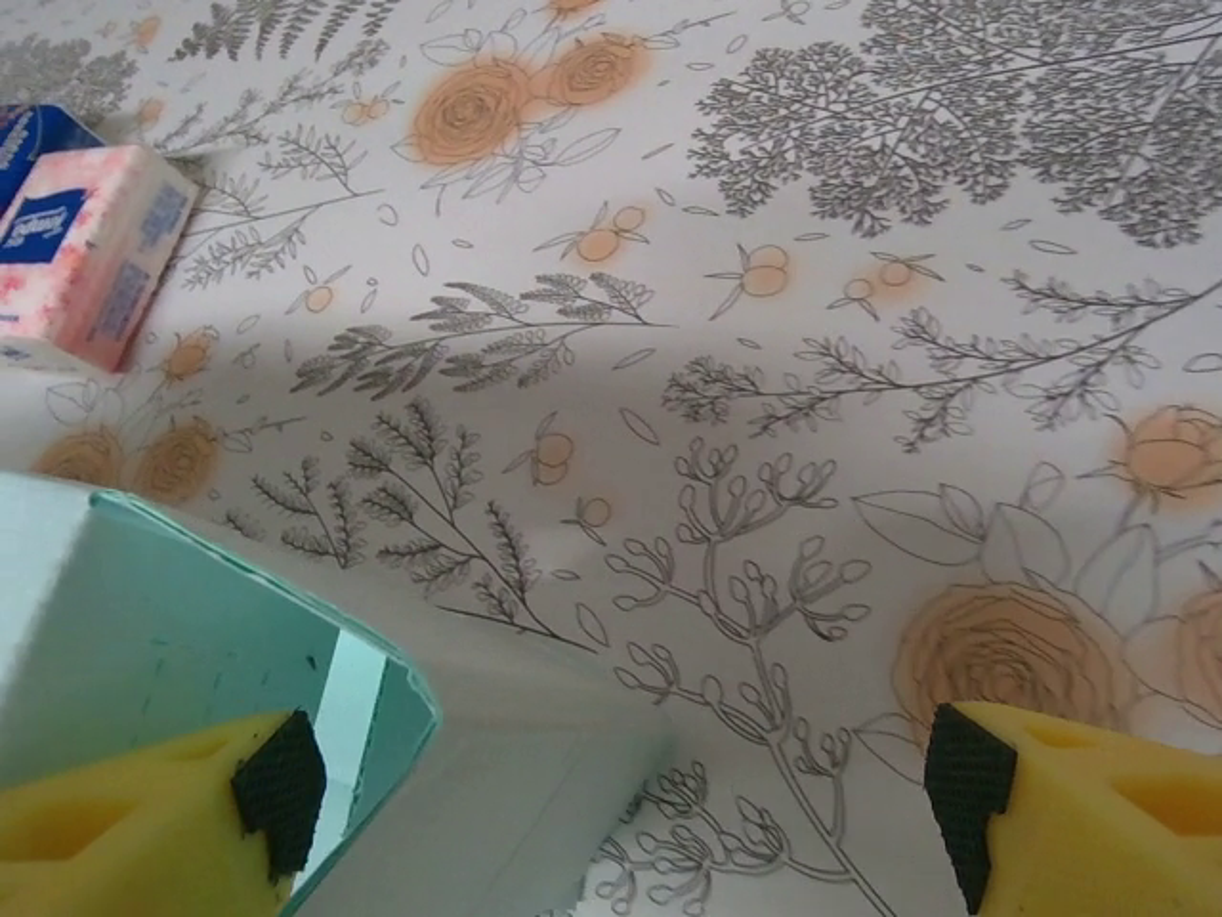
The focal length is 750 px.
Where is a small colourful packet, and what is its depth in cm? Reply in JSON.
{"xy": [96, 220], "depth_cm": 23.0}
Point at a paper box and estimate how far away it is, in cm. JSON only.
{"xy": [125, 610], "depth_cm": 8.3}
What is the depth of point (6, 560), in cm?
7.6
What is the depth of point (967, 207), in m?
0.17
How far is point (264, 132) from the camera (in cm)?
26.8
